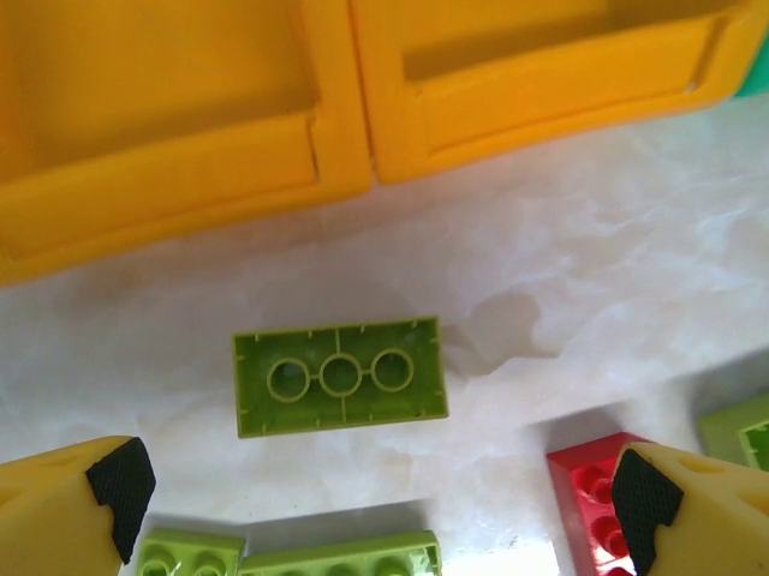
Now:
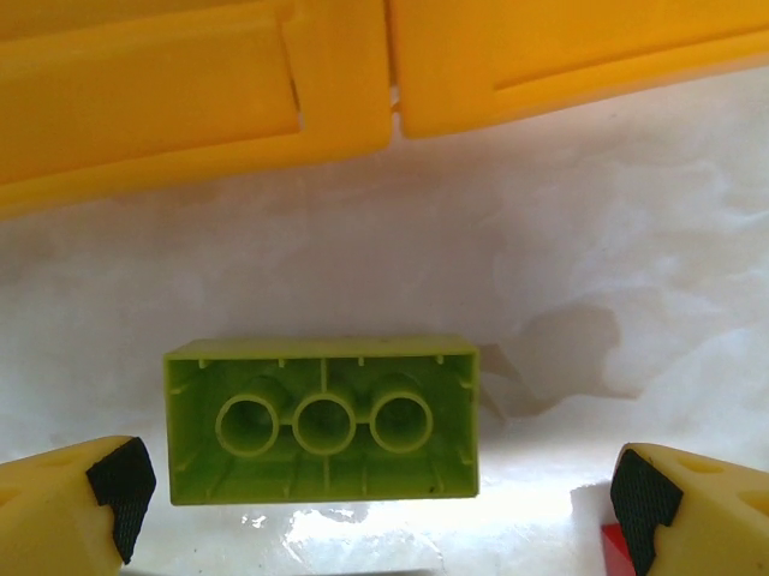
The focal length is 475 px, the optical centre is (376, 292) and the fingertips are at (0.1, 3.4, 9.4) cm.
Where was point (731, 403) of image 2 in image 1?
[625, 355]
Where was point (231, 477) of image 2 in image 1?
[278, 417]
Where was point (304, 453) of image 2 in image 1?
[327, 397]
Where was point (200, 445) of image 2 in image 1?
[256, 397]
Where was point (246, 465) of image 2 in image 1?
[288, 408]
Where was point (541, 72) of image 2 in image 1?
[455, 142]
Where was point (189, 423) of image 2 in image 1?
[248, 381]
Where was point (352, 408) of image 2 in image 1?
[359, 362]
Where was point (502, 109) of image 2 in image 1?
[437, 164]
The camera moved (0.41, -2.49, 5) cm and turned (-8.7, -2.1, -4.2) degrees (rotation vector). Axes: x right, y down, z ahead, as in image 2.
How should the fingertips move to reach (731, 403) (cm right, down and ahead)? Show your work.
In image 1: (625, 355)
Lens distortion: small
Corrected for the turn = (625, 355) rotated by (8.7, 2.1, 4.2) degrees = (642, 302)
Parallax in y = 302 - 403 = -101 px
Pixels from centre = 302 - 292 = 10 px
Depth = (focal length * move down - pixels from centre * move ahead) / parallax = (475 * (-2.49) - 10 * 5) / (-101) = (-1182.75 - 50) / (-101) = -1232.75 / (-101) = 12.2 cm
Right of the camera ~ 9.3 cm
Down from the camera ~ 2.9 cm
Offset = (right, down, depth) - fingertips = (9.3, 2.9, 12.2) - (0.1, 3.4, 9.4) = (9.2, -0.5, 2.8) cm
Would the fingertips close on that exact spot? no
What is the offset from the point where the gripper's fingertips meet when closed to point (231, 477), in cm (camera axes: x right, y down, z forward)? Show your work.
In image 1: (278, 417)
Lens distortion: small
Corrected for the turn = (278, 417) rotated by (8.7, 2.1, 4.2) degrees = (292, 335)
Parallax in y = 335 - 477 = -142 px
Pixels from centre = 335 - 292 = 43 px
Depth = (focal length * move down - pixels from centre * move ahead) / parallax = (475 * (-2.49) - 43 * 5) / (-142) = (-1182.75 - 215) / (-142) = -1397.75 / (-142) = 9.8 cm
Right of the camera = (x - centre x) * depth / focal length = (231 - 376) * 9.8 / 475 = -3.0 cm
Down from the camera = (y - centre y) * depth / focal length = (477 - 292) * 9.8 / 475 = 3.8 cm
Offset = (right, down, depth) - fingertips = (-3.0, 3.8, 9.8) - (0.1, 3.4, 9.4) = (-3.1, 0.4, 0.4) cm
Would the fingertips close on that exact spot? maybe
